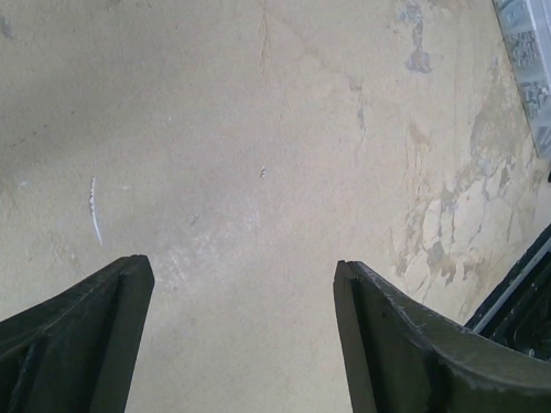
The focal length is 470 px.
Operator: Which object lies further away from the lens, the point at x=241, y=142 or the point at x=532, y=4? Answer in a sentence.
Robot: The point at x=532, y=4 is the farther one.
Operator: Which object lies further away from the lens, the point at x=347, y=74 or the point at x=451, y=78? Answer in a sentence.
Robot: The point at x=451, y=78 is the farther one.
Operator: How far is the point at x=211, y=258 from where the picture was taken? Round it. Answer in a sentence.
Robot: Its depth is about 29 centimeters.
